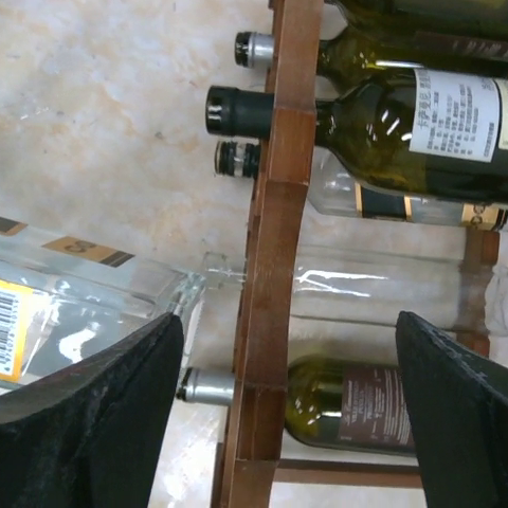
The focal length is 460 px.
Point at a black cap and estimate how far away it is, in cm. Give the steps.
Pixel: (237, 108)
Opposite edges: (236, 134), (241, 90)
Size in pixels = √((241 - 236)² + (134 - 90)²) = 44 px
Physical size ≈ 2.5 cm
Distance from the camera = focal length · physical size / size in pixels = 460 · 2.5 / 44 = 26.1 cm
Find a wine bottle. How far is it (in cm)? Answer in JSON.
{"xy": [337, 388], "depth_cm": 32.6}
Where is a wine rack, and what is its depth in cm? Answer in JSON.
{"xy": [250, 466], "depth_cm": 15.9}
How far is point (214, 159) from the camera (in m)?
0.413
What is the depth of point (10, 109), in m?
0.390
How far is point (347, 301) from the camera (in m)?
0.410
